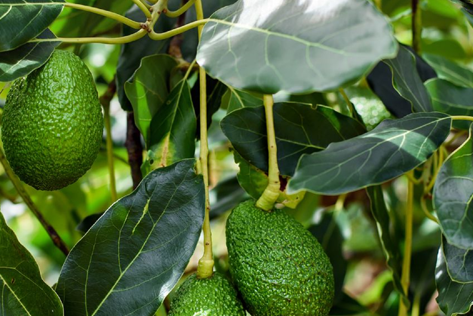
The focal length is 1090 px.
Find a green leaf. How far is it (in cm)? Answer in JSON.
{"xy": [296, 38], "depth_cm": 62.2}
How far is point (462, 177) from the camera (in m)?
0.686
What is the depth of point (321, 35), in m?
0.612
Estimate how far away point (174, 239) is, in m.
0.749
